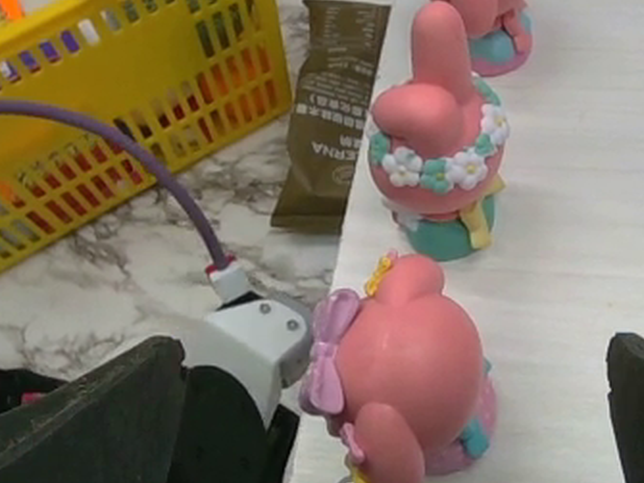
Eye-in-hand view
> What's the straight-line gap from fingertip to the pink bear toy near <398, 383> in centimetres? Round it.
That's about 2 centimetres.
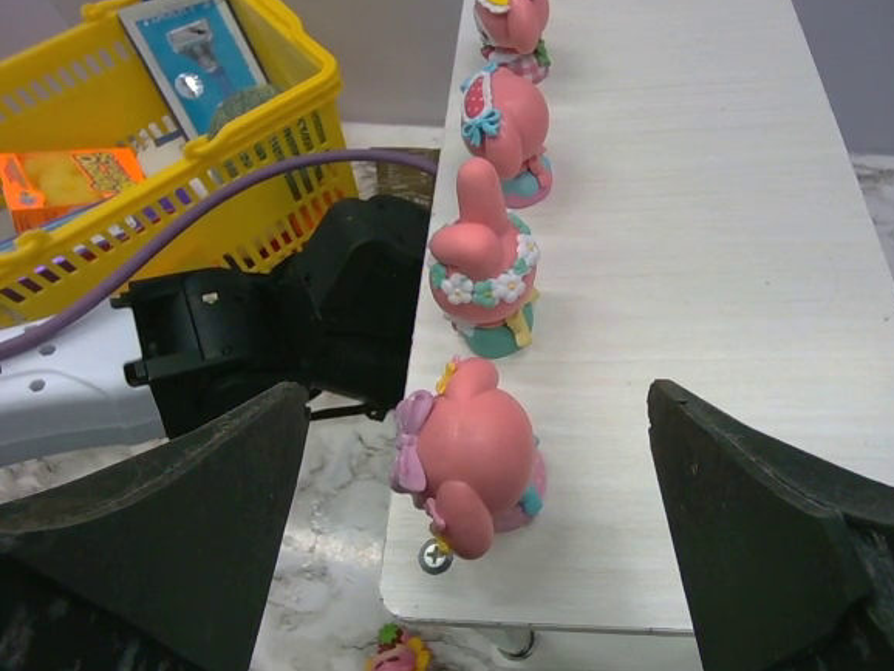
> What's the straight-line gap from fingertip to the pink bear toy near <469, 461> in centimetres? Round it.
That's about 3 centimetres.
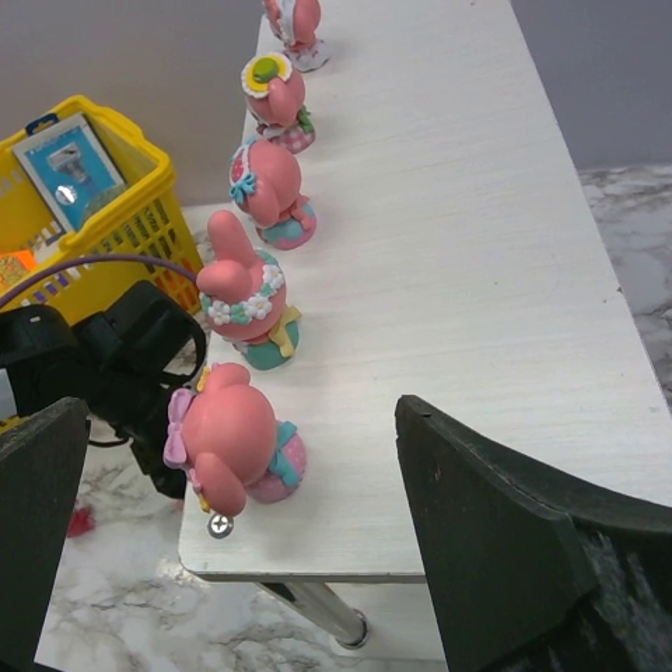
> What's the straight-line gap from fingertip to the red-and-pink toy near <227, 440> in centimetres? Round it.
That's about 5 centimetres.
